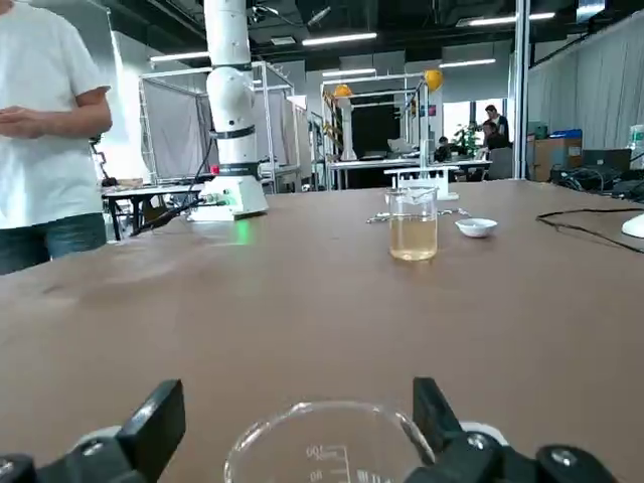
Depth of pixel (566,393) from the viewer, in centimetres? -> Roughly 25 centimetres.
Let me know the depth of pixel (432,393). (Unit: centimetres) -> Looks like 12 centimetres.
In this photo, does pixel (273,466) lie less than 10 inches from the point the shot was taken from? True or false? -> true
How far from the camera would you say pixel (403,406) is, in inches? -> Approximately 10 inches.
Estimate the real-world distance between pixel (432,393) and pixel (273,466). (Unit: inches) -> Approximately 5 inches.
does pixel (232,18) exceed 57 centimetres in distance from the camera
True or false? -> true
